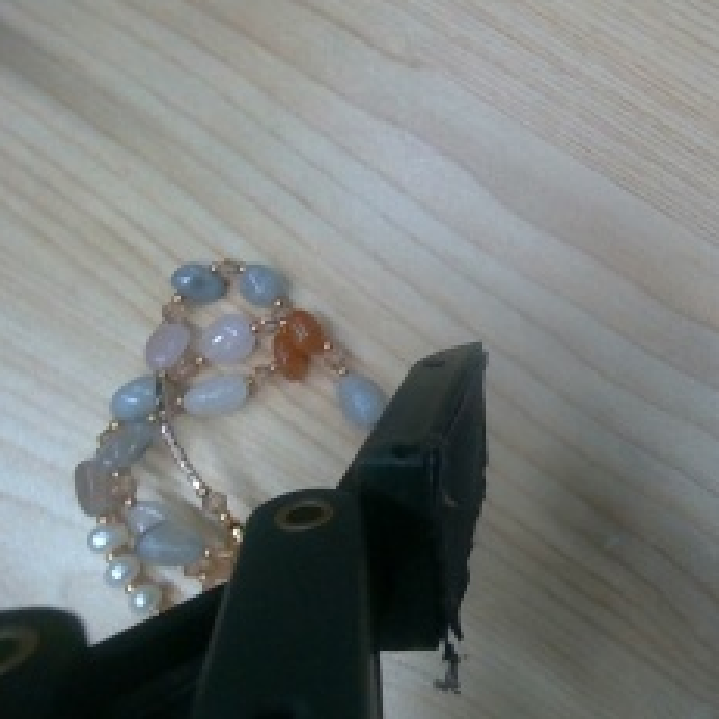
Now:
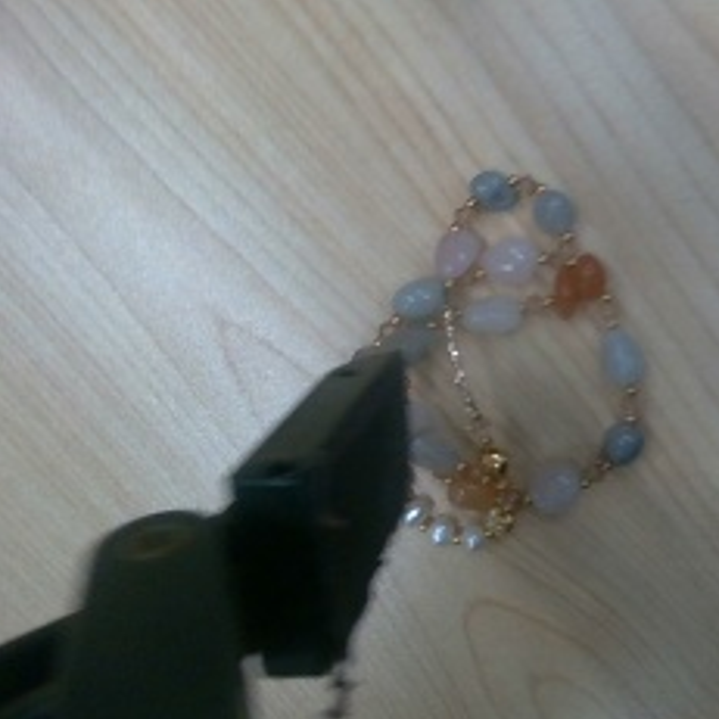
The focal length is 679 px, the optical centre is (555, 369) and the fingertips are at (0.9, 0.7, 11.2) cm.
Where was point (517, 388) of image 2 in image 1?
[263, 460]
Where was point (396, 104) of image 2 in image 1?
[97, 234]
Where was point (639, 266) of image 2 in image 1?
[365, 314]
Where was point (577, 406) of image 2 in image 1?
[333, 464]
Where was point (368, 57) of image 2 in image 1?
[64, 203]
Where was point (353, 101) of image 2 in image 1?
[54, 242]
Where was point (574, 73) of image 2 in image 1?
[261, 166]
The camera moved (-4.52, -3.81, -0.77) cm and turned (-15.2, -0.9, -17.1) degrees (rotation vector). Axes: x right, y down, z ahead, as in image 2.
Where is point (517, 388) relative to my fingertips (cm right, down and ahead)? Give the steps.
Same point in image 1: (263, 460)
Lens distortion: small
With the camera's turn undone = (263, 460) rotated by (15.2, 0.9, 17.1) degrees = (284, 192)
Parallax in x = 284 - 517 = -233 px
Pixels from centre = 284 - 555 = -271 px
Depth = (focal length · move right - pixels from centre · move ahead) / parallax = (679 · (-4.52) - (-271) · (-0.77)) / (-233) = (-3069.08 - 208.67) / (-233) = -3277.75 / (-233) = 14.1 cm
Right of the camera = (x - centre x) · depth / focal length = (517 - 555) · 14.1 / 679 = -0.8 cm
Down from the camera = (y - centre y) · depth / focal length = (388 - 369) · 14.1 / 679 = 0.4 cm
Offset = (right, down, depth) - fingertips = (-0.8, 0.4, 14.1) - (0.9, 0.7, 11.2) = (-1.7, -0.3, 2.9) cm
Between the fingers? no
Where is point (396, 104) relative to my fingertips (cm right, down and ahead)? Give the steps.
Same point in image 1: (97, 234)
Lens distortion: small
With the camera's turn undone = (97, 234) rotated by (15.2, 0.9, 17.1) degrees = (152, -113)
Parallax in x = 152 - 396 = -244 px
Pixels from centre = 152 - 555 = -403 px
Depth = (focal length · move right - pixels from centre · move ahead) / parallax = (679 · (-4.52) - (-403) · (-0.77)) / (-244) = (-3069.08 - 310.31) / (-244) = -3379.39 / (-244) = 13.8 cm
Right of the camera = (x - centre x) · depth / focal length = (396 - 555) · 13.8 / 679 = -3.2 cm
Down from the camera = (y - centre y) · depth / focal length = (104 - 369) · 13.8 / 679 = -5.4 cm
Offset = (right, down, depth) - fingertips = (-3.2, -5.4, 13.8) - (0.9, 0.7, 11.2) = (-4.1, -6.1, 2.6) cm
Between the fingers? no
